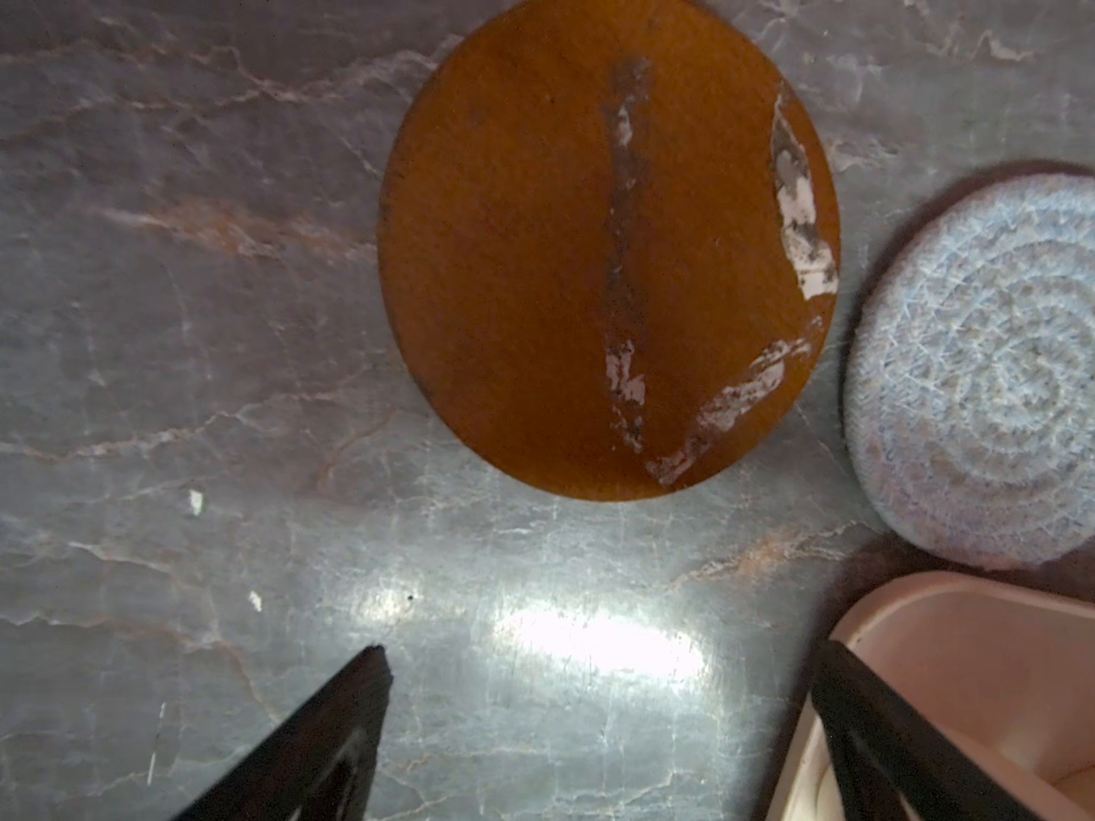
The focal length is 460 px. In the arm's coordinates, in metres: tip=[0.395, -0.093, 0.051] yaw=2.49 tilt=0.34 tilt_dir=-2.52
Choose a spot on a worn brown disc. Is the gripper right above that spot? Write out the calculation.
Worn brown disc: at (608, 248)
Going straight down, the gripper lands at: (587, 571)
Gap right in the image: about 0.004 m
Gap up in the image: about 0.082 m
Image right, in the arm's axes = (cos(yaw), sin(yaw)) = (cos(2.49), sin(2.49)) = (-0.795, 0.606)
Image up, in the arm's axes = (-sin(yaw), cos(yaw)) = (-0.606, -0.795)
Move = gap right * image right + gap up * image up = 0.004 * (-0.795, 0.606) + 0.082 * (-0.606, -0.795) = (-0.053, -0.063) m
Goal = tip + move = (0.395, -0.093) + (-0.053, -0.063) = (0.342, -0.156) m
Length of the move = sqrt((-0.053)^2 + (-0.063)^2) = 0.082 m
Lined up (within 0.02 m)? 0.082 >= 0.02, so no
